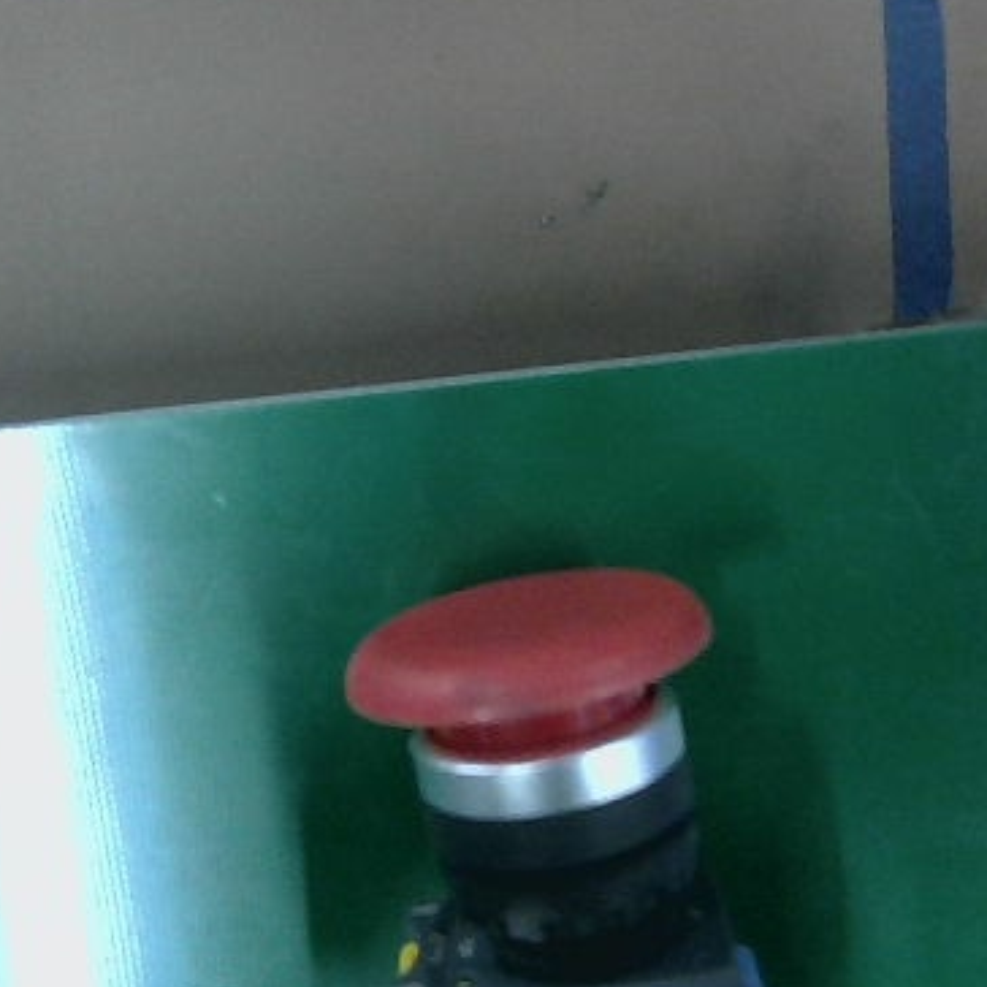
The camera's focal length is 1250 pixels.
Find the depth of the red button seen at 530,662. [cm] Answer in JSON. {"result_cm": 13}
